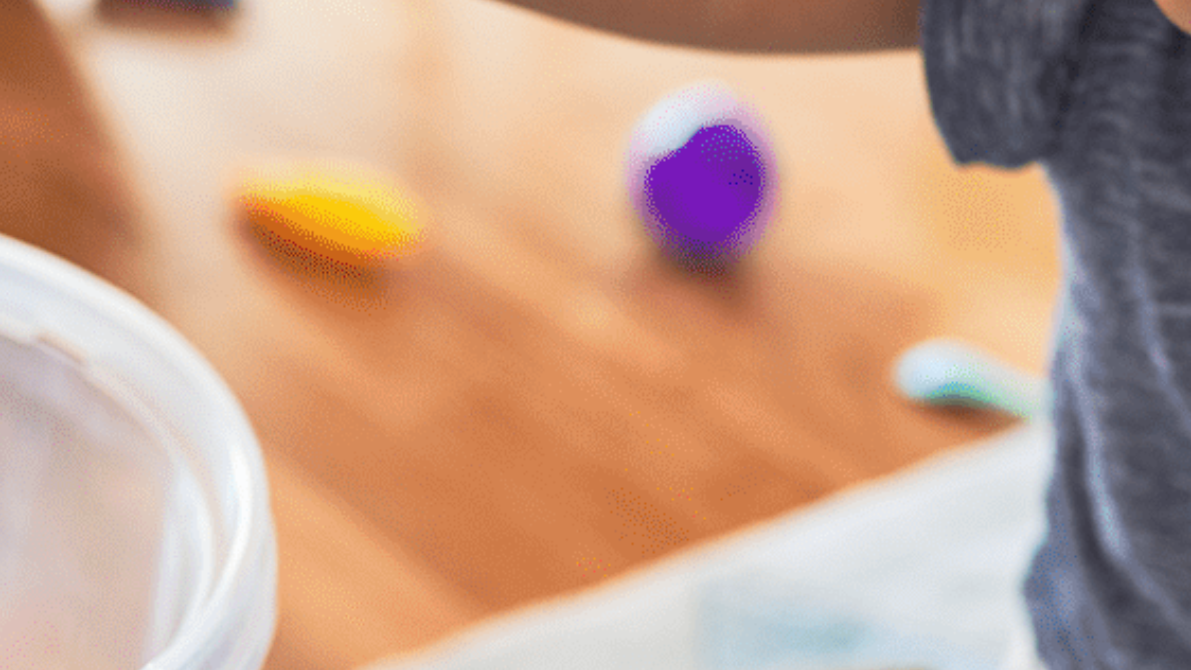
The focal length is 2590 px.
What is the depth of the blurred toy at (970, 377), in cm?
106.3
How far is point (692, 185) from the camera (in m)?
1.098
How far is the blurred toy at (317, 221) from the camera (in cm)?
105.5
